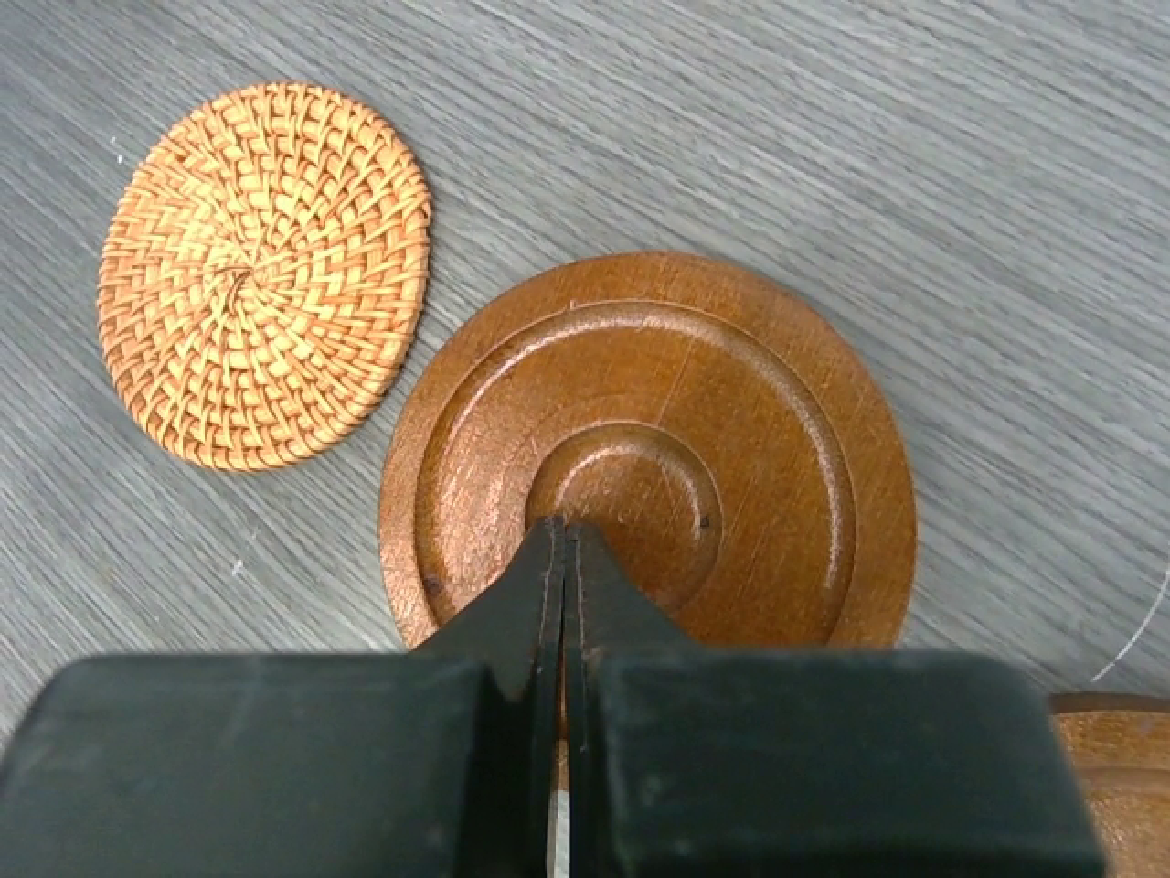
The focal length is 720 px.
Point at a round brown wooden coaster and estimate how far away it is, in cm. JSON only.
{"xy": [655, 397], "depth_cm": 14.5}
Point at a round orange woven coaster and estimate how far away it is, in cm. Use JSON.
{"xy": [262, 282], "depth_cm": 17.6}
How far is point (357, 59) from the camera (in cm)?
18.0
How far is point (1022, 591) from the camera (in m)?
0.13
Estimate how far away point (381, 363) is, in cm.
16.7
